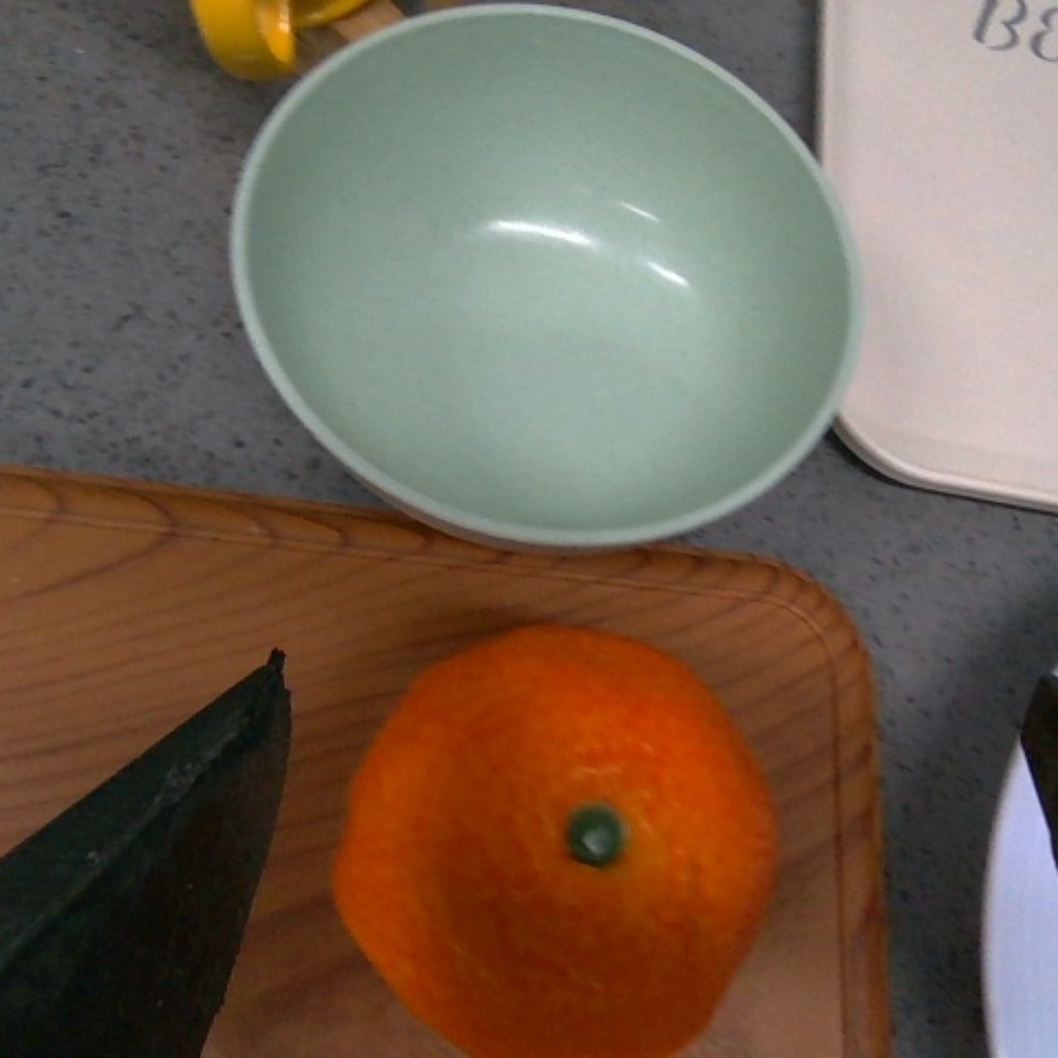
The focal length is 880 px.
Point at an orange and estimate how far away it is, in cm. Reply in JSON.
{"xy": [556, 858], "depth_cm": 12.2}
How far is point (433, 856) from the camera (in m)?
0.12
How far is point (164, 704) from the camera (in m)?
0.18
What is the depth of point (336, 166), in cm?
20.0
